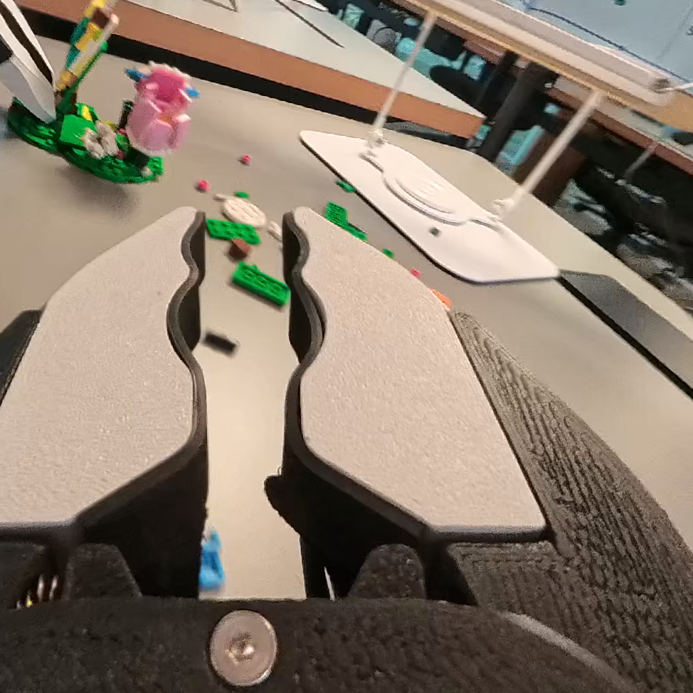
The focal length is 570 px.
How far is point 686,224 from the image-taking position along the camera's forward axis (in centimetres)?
248.7

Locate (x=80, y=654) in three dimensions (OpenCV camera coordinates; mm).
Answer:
(-23, 25, 51)

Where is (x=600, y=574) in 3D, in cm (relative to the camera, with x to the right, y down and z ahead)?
(2.4, 2.2, 6.9)

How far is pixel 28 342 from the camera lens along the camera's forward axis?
0.261 ft

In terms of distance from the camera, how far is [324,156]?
1.633ft

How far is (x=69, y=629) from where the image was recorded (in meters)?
0.052

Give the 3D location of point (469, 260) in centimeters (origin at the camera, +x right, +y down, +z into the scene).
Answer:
(8.9, -7.4, 46.1)

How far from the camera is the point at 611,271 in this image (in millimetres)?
628

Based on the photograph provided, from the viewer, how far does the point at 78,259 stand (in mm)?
248

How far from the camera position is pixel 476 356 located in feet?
0.297

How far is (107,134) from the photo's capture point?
0.291 m

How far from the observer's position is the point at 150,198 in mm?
315
